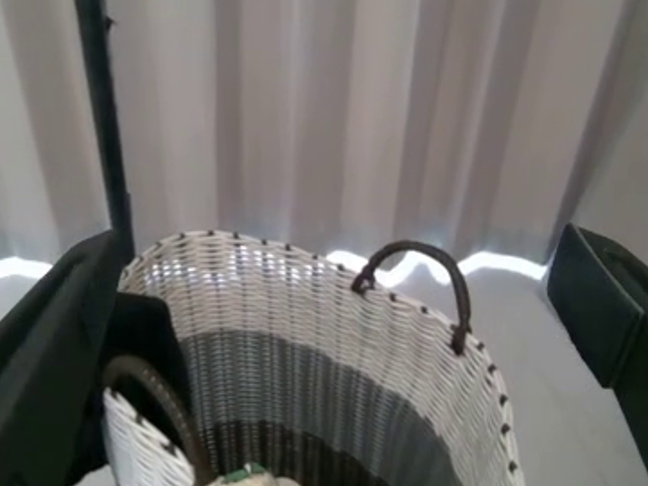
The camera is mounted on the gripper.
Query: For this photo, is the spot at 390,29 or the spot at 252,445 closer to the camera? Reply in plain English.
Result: The nearer one is the spot at 252,445.
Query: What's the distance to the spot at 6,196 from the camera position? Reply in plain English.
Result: 44.4 in.
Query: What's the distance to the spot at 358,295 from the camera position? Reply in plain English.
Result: 25.8 in or so.
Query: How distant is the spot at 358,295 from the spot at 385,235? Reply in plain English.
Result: About 24.6 in apart.
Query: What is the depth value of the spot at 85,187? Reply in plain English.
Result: I'd estimate 45.2 in.
